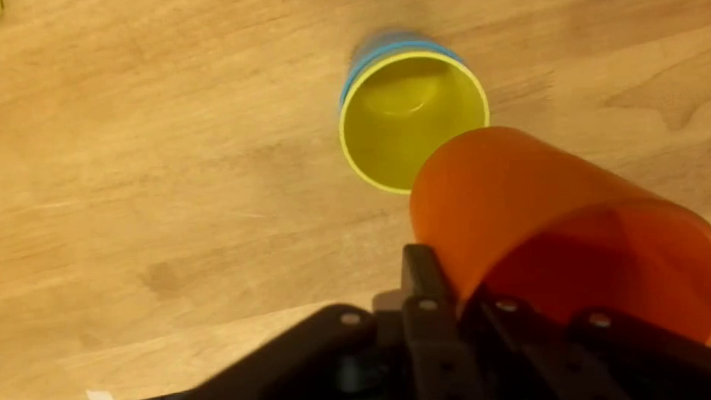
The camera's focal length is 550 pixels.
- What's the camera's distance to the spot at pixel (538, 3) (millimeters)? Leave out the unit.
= 358
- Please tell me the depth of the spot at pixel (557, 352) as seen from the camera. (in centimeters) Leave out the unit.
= 10.3
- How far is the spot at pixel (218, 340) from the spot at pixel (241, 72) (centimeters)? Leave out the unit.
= 24.5
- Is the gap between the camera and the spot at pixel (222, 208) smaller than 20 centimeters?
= no
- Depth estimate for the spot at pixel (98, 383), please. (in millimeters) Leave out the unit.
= 508
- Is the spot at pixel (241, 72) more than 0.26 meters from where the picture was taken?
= yes
